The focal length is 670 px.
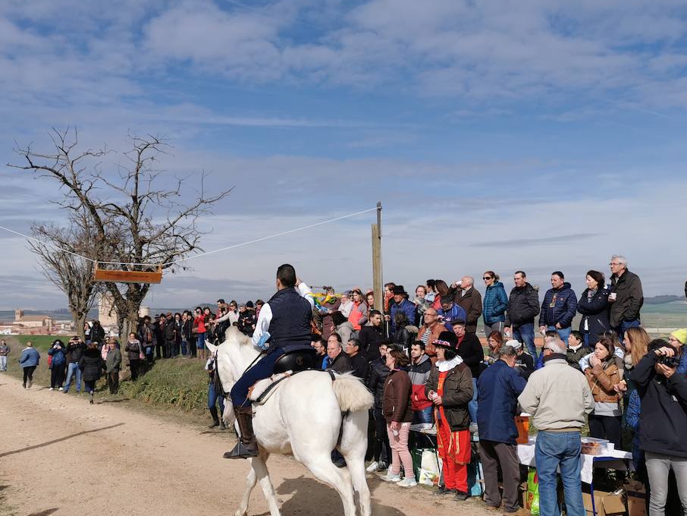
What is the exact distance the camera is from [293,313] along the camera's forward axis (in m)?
8.33

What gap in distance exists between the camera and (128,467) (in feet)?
41.0

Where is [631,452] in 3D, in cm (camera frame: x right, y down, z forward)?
(377, 256, 886)

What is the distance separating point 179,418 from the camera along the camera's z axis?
60.6 ft

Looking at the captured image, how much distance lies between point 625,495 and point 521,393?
1.74 m

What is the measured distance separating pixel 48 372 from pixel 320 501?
29.0 m

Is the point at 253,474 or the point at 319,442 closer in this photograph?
the point at 319,442

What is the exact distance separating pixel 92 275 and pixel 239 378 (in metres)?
25.9

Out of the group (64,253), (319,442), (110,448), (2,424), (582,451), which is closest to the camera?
(319,442)

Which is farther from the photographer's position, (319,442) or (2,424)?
(2,424)

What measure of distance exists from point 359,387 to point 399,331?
24.5 ft

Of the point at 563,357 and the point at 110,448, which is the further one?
the point at 110,448

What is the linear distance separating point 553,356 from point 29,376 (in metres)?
26.2

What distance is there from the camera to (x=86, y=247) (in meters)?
28.2

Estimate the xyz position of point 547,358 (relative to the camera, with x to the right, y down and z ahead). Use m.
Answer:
(2.74, 1.35, 9.02)

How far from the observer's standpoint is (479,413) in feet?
31.9

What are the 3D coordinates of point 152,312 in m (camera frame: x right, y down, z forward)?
(-11.47, 3.27, 39.56)

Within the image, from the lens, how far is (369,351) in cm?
1321

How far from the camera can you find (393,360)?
11.4 meters

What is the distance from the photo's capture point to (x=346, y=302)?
1749 cm

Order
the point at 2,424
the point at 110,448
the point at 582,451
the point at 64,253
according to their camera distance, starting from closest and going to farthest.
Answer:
1. the point at 582,451
2. the point at 110,448
3. the point at 2,424
4. the point at 64,253

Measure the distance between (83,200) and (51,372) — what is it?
23.3ft

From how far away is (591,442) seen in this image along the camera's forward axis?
8985mm
